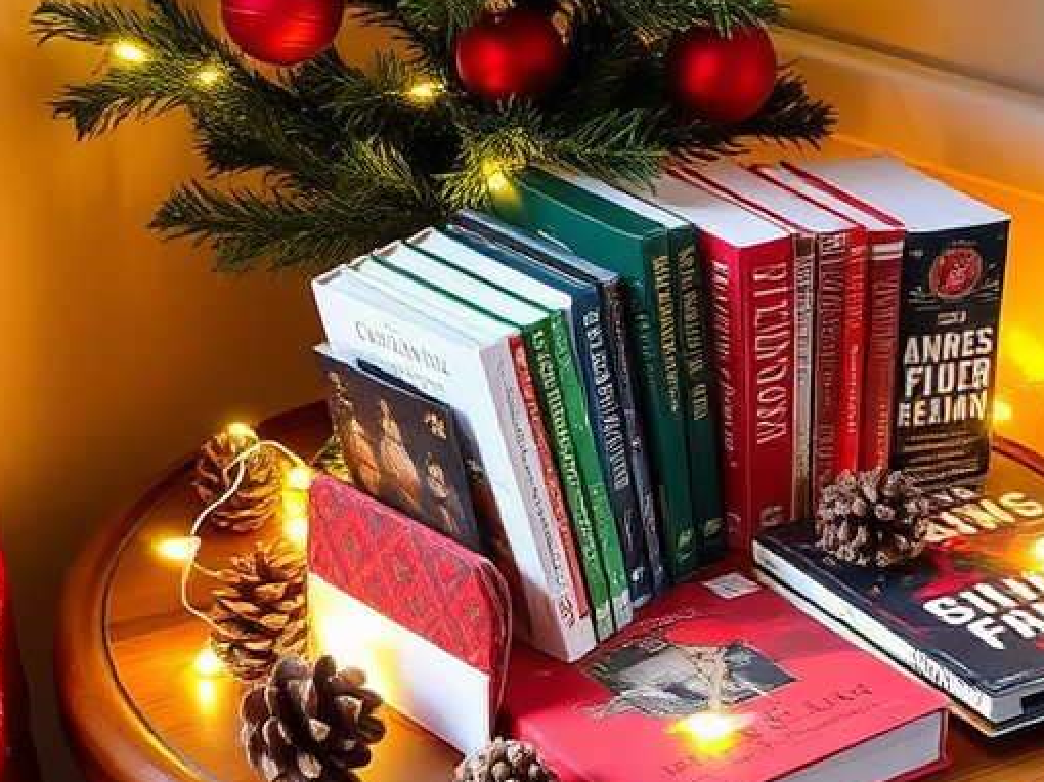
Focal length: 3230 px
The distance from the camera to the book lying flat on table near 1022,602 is 5.1ft.
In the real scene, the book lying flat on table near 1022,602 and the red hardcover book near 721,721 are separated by 0.6ft, point to point.
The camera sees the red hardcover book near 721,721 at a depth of 4.8ft.
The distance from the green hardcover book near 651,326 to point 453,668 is 0.6ft.
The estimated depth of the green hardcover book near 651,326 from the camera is 5.1ft.
